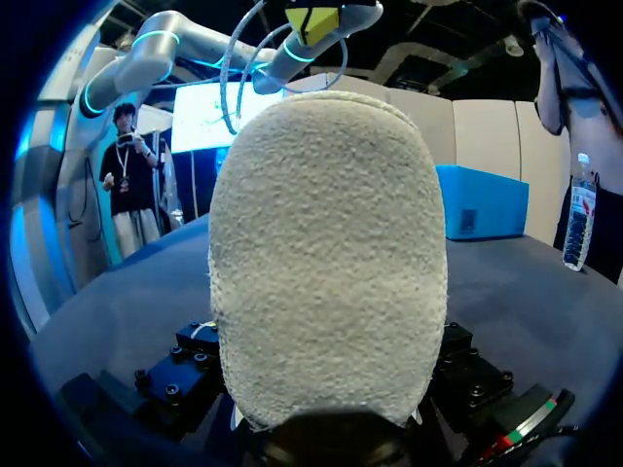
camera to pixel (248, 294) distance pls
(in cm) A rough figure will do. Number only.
5

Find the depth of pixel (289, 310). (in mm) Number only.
51

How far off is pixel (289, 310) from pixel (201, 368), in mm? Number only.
48

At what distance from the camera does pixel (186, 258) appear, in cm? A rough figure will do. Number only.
28

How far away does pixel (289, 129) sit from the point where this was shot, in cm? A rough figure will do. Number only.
5

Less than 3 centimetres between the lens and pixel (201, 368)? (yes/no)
No.

